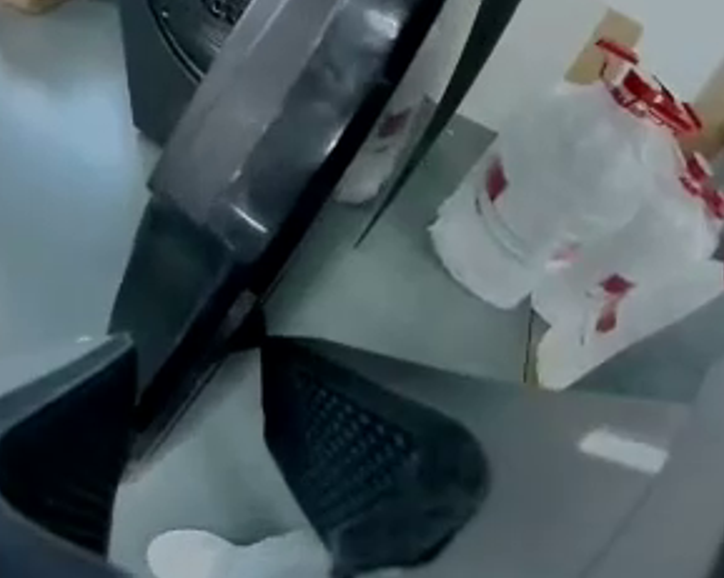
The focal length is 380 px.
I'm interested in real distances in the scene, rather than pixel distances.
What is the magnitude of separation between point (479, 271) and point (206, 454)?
62.1cm

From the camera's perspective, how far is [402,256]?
886 mm

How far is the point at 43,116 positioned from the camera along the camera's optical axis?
638 millimetres

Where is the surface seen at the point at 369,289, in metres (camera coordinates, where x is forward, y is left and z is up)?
(0.826, -0.016, 0.000)

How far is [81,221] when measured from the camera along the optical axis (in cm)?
61.9

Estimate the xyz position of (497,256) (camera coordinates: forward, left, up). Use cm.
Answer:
(80.9, -27.0, 5.5)

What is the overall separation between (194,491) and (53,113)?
3.003ft

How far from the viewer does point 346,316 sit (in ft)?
2.579

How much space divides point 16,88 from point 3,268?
575mm

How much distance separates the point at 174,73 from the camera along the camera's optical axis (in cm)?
52.9

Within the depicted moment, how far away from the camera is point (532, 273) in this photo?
81.3 cm

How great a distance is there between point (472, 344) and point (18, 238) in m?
0.969

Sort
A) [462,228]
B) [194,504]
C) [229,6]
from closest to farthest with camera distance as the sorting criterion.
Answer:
[229,6], [194,504], [462,228]

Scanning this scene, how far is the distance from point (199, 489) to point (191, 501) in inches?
0.95

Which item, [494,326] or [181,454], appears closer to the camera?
[181,454]

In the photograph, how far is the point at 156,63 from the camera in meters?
0.521

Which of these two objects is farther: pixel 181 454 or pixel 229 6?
pixel 181 454

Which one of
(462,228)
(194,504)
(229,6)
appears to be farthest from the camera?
(462,228)

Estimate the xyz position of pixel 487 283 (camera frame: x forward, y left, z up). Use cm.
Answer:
(86.4, -26.2, 0.4)

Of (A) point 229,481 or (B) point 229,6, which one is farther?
(A) point 229,481

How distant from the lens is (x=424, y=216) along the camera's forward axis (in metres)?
0.960

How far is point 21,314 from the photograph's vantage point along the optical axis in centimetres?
52.2

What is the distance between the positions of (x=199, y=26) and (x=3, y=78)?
0.751m
